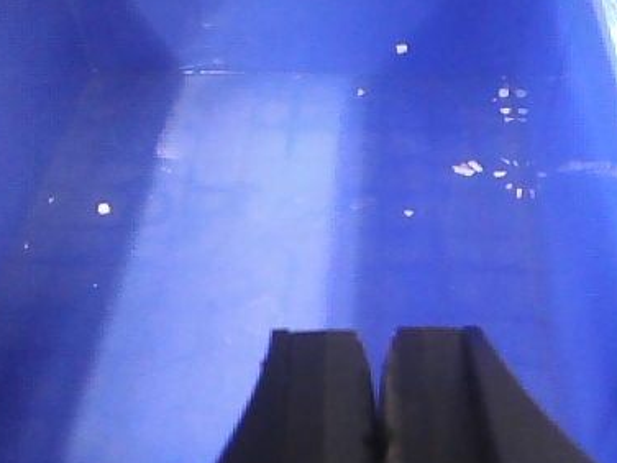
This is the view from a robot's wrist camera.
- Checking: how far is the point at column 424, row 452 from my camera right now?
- roughly 8.8 centimetres
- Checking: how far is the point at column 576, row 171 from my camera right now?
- roughly 39.3 centimetres
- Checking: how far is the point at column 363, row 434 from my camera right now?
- roughly 9.1 centimetres
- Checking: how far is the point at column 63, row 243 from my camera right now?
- roughly 49.7 centimetres
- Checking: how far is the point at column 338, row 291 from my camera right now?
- roughly 46.3 centimetres
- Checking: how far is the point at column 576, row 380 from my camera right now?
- roughly 39.0 centimetres
